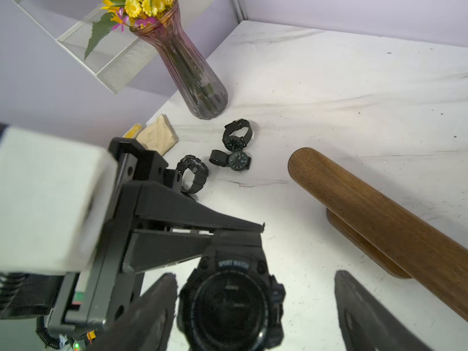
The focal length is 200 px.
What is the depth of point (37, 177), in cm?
4.8
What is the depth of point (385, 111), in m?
0.363
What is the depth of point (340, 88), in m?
0.418
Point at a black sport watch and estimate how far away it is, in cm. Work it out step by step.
Location: (237, 160)
Opposite edges: (211, 153), (250, 164)
Span in the image = √((250 - 211)² + (164 - 153)²) = 41 px
Actual span ≈ 8.2 cm
Depth = focal length × actual span / span in the image = 200 × 8.2 / 41 = 40.0 cm
